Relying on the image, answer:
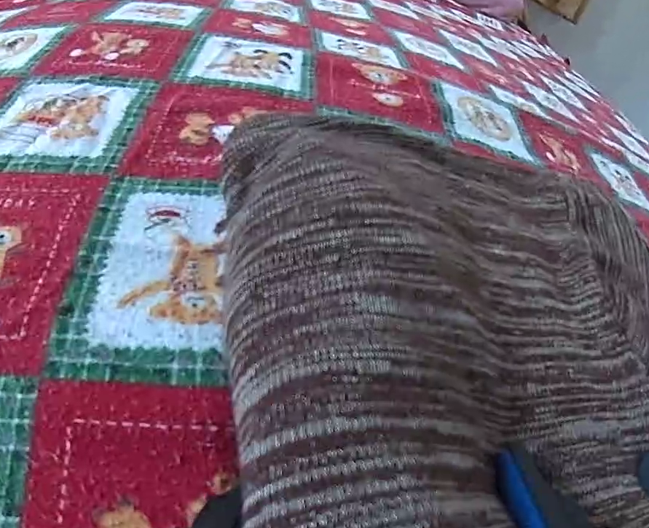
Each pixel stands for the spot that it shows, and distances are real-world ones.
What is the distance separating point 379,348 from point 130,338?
0.077 m

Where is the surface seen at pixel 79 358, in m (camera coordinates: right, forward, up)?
(-0.073, 0.115, -0.024)

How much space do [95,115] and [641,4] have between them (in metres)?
2.198

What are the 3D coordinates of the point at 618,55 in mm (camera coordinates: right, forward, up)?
(1284, 1580, 1049)

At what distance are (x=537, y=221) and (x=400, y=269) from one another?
0.311ft

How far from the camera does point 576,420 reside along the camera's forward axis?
11.7cm

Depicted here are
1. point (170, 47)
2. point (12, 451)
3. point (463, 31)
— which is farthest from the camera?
point (463, 31)

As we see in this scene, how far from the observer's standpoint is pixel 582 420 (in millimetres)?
118

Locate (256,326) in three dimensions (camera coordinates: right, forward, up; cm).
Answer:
(-1.7, 10.6, -1.5)

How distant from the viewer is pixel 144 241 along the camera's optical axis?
154mm

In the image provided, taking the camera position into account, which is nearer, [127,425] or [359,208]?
[127,425]

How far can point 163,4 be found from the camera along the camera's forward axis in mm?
362

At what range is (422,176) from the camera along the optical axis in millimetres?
163

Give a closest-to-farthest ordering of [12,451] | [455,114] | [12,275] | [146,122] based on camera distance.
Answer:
[12,451], [12,275], [146,122], [455,114]

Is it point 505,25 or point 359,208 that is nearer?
point 359,208

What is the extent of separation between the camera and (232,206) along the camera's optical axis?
0.493 ft

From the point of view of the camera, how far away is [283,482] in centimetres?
7.4

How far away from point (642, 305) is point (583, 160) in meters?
0.290

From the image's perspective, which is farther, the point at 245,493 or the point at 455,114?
the point at 455,114

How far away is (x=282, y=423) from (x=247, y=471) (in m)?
0.013

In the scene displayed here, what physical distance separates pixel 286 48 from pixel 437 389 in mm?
321

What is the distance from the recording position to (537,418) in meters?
0.115

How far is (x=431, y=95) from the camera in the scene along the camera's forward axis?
33.7 centimetres
